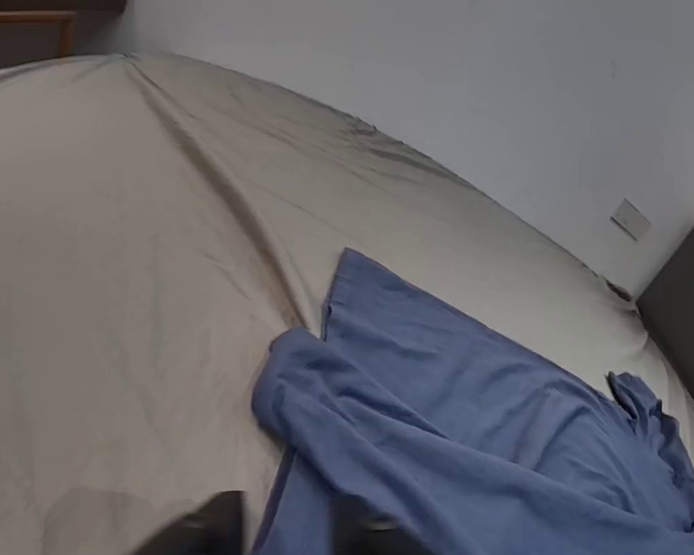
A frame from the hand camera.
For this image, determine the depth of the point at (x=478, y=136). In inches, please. 47 in
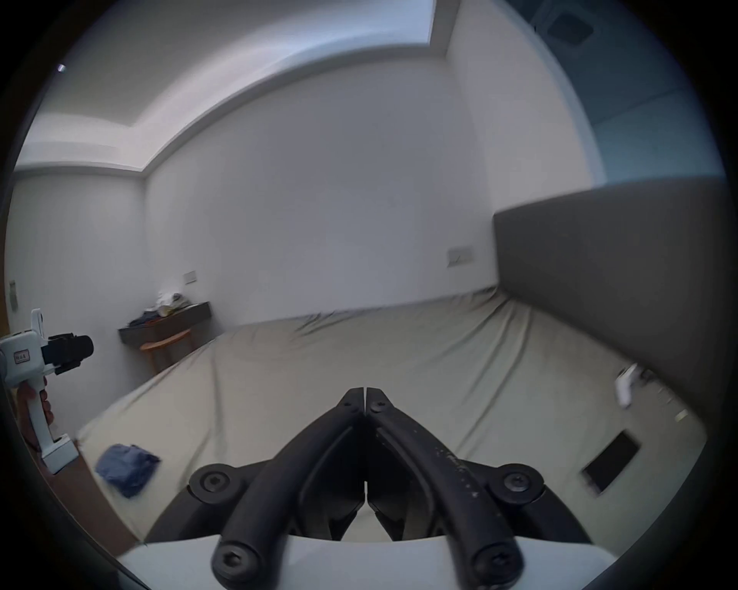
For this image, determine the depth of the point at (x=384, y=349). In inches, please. 34 in
